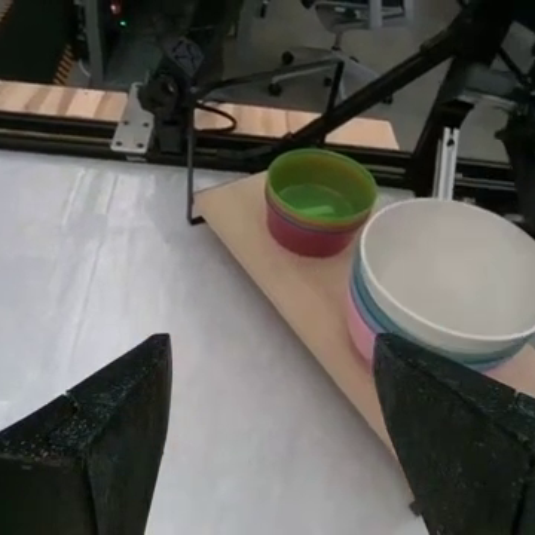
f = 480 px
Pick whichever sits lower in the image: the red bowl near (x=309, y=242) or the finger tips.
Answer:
the finger tips
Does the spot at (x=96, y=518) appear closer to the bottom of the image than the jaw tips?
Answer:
yes
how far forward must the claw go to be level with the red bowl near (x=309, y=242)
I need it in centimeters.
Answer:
41.3
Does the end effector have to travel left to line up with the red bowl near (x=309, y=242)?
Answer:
no
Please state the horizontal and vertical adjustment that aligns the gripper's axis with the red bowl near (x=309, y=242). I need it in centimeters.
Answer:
right by 7.5 / down by 9.4
